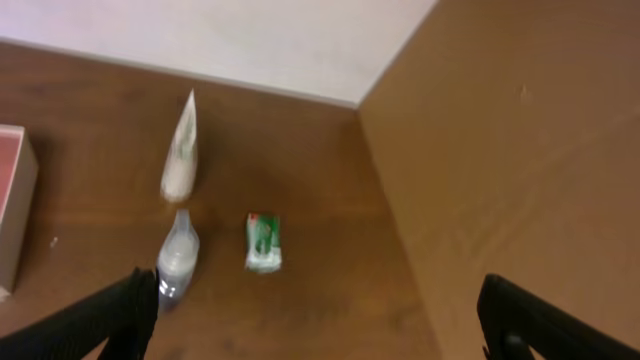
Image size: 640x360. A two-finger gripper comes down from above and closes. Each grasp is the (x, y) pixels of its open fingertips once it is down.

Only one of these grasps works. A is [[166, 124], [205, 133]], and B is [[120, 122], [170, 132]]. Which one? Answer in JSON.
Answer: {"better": "A", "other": "misses"}

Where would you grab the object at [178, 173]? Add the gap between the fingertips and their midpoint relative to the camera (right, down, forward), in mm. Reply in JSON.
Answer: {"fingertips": [[171, 130], [201, 125]], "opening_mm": 40, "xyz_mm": [-168, -65, 418]}

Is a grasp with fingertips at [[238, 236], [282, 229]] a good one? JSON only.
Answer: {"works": true}

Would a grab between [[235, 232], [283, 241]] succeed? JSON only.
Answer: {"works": true}

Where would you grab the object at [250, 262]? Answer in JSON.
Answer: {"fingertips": [[239, 242], [281, 245]]}

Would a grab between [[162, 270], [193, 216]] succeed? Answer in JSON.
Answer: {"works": true}

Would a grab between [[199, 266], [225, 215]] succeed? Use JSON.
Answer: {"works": false, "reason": "slips"}

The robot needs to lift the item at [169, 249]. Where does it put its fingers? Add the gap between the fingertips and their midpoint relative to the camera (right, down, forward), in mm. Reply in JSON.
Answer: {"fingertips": [[151, 247], [202, 238]], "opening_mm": 56, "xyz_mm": [-163, 75, 379]}

